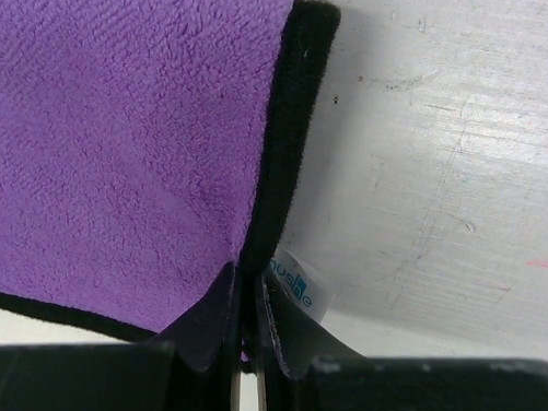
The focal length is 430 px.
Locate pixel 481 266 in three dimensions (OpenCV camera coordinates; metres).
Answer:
(0.063, 0.019, 0.133)

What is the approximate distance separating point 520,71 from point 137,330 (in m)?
0.16

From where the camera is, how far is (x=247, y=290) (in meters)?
0.13

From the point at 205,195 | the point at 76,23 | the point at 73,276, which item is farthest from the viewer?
the point at 73,276

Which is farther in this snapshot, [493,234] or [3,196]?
[3,196]

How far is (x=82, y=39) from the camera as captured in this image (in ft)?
0.38

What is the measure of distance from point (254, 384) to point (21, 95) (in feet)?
0.46

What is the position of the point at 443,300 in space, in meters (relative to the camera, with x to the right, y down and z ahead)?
(0.055, 0.031, 0.142)

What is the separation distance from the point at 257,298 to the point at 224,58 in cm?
6.2

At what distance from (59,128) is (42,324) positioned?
0.11 meters

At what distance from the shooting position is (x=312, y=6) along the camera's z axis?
10.0 cm

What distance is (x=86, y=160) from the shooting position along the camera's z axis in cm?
13.4

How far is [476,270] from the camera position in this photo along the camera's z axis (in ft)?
0.44

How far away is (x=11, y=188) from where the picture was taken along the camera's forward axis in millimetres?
146

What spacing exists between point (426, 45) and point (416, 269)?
0.07 meters

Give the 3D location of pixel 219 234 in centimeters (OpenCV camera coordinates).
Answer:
(-1.8, 0.9, 13.9)

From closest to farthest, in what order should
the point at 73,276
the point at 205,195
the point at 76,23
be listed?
the point at 76,23 → the point at 205,195 → the point at 73,276

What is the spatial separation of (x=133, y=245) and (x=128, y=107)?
0.05 m

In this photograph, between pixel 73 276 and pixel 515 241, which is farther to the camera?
pixel 73 276

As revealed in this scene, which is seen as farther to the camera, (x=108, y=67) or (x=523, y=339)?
(x=523, y=339)

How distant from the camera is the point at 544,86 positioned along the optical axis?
4.21 inches

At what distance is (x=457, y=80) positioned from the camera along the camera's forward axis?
110mm

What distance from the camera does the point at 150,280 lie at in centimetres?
15.5
